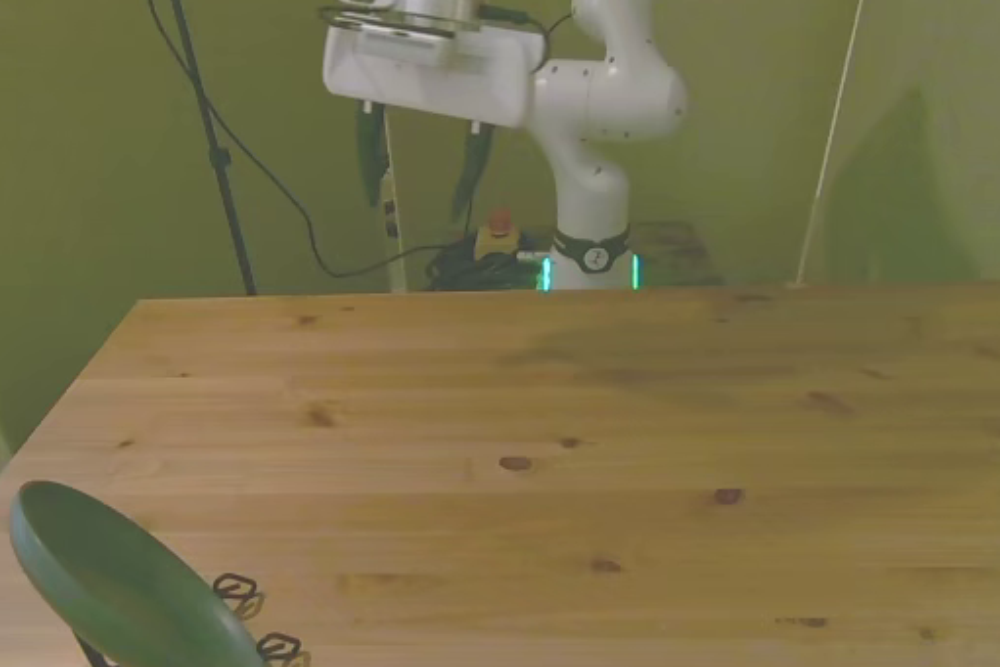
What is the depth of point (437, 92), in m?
0.685
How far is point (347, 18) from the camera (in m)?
0.680
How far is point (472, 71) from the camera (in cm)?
66.9
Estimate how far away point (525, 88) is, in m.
0.661
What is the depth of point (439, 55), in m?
0.676
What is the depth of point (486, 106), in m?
0.675
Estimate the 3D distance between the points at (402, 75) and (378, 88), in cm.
2.7
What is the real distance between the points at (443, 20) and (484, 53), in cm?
4.5
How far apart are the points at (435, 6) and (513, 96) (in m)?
0.098
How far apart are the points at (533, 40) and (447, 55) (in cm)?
7.7
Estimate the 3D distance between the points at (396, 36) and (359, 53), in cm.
4.1
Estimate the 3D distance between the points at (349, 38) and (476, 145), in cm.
15.1
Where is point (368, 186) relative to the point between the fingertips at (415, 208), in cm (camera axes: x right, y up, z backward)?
-4.6, 2.0, 0.4
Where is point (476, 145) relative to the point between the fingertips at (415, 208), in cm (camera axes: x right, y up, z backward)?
6.0, 4.8, 5.3
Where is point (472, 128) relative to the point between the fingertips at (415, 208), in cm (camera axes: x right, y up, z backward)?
5.7, 6.3, 5.7
